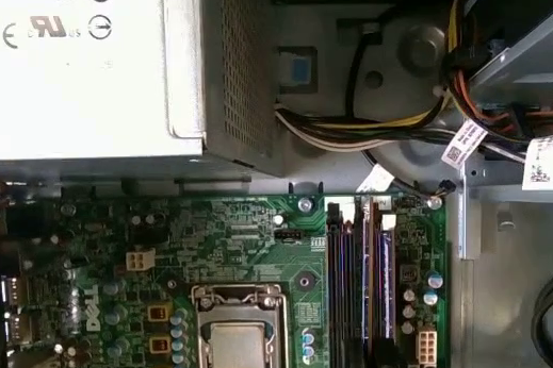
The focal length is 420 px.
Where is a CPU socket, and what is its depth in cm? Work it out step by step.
Position in the image: (243, 343)
Endpoints: (199, 343), (287, 334)
Apparent size = sqrt((287 - 199)^2 + (343 - 334)^2) = 88 px
Actual size ≈ 5.0 cm
Depth = focal length * actual size / apparent size = 420 * 5.0 / 88 = 23.9 cm
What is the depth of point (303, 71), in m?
0.239
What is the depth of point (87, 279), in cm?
23.7
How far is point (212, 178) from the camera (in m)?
0.237
